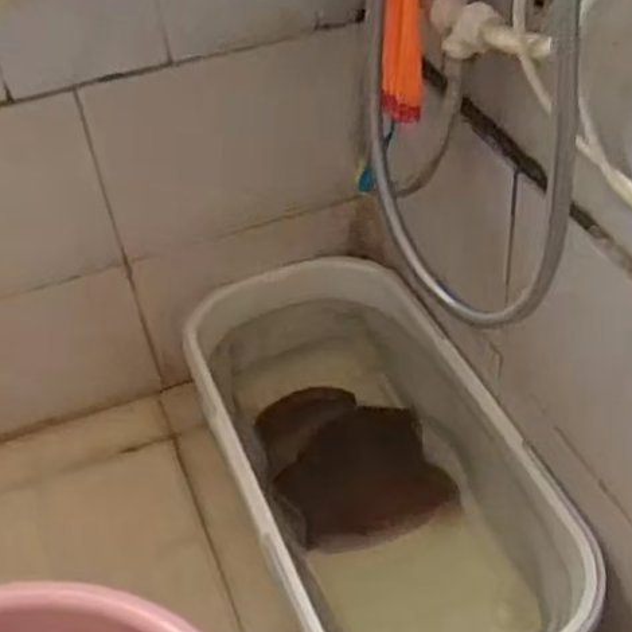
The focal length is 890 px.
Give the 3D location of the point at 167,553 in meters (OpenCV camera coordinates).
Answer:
(-0.149, 0.239, 0.889)

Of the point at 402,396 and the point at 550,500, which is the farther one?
the point at 402,396

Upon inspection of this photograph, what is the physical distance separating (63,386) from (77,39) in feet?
1.30

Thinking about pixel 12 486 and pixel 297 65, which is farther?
pixel 12 486

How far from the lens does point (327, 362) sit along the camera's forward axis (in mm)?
1000

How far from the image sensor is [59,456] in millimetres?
1018

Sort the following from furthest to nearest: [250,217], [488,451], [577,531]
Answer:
[250,217] → [488,451] → [577,531]

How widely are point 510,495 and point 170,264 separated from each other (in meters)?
0.43

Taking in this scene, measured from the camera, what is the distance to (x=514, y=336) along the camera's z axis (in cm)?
77.8

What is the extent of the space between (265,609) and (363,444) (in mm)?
218

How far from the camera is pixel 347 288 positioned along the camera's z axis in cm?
100.3

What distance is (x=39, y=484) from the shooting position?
986 millimetres

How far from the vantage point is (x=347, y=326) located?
3.292 ft

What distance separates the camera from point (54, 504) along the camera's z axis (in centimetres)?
96.2

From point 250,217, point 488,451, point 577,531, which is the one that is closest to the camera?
point 577,531

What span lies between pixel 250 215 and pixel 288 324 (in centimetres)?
13.1

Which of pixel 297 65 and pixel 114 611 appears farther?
pixel 297 65

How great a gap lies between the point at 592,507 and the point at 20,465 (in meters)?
0.63

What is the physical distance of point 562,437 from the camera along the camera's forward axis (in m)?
0.73

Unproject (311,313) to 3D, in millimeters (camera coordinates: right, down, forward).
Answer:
(-5, -2, 1008)

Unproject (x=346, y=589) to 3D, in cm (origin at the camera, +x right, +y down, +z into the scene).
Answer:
(3.1, 28.2, 90.1)

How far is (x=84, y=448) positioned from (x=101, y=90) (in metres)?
0.41

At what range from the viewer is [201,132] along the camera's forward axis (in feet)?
2.96
